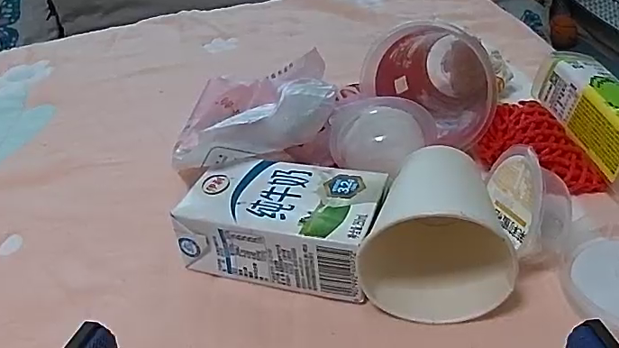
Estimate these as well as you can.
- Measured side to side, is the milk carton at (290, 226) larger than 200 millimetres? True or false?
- False
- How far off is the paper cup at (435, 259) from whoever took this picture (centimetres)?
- ~26.6 centimetres
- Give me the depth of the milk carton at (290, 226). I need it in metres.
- ~0.273 metres
